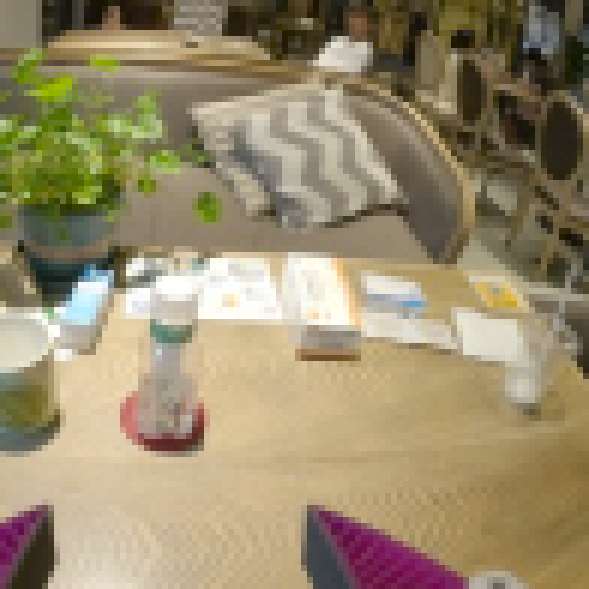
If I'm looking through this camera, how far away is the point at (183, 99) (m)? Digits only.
1.53
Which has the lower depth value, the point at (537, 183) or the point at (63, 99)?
point at (63, 99)
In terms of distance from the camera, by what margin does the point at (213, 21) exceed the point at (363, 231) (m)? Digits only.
2.14
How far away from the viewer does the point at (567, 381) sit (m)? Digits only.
0.72
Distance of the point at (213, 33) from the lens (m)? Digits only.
3.63
